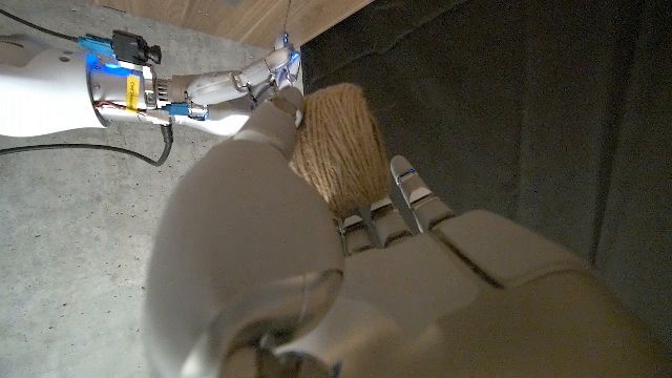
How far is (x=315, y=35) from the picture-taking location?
0.726m

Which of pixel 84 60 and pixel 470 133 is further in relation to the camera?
pixel 470 133

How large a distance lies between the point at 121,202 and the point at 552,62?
0.972m

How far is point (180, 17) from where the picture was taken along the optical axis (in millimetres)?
632

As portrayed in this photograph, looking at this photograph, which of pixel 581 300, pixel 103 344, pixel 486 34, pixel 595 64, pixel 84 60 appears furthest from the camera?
pixel 103 344

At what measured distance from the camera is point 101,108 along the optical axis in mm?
256

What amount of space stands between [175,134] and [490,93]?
0.811 m

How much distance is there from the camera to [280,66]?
27.7 centimetres

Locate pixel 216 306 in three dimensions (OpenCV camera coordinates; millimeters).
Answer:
(-21, 19, 43)

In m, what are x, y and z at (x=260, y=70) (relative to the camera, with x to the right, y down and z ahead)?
(-0.080, -0.130, 0.266)

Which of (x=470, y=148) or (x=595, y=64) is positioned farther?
(x=470, y=148)

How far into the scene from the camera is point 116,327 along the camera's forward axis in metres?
0.697

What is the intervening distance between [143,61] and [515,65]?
1.591ft

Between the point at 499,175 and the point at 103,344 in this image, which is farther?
the point at 103,344

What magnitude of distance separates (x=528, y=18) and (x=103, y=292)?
1097 millimetres

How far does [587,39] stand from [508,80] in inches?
3.21

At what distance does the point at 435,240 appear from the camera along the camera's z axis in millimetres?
73

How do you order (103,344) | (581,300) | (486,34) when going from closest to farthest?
(581,300) → (486,34) → (103,344)

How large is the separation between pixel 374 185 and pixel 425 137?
404 mm

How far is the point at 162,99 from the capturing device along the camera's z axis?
0.273 m

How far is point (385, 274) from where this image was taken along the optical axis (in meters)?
0.065

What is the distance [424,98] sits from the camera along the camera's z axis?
1.536ft

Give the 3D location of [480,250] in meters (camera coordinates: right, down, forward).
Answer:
(0.042, 0.014, 0.065)
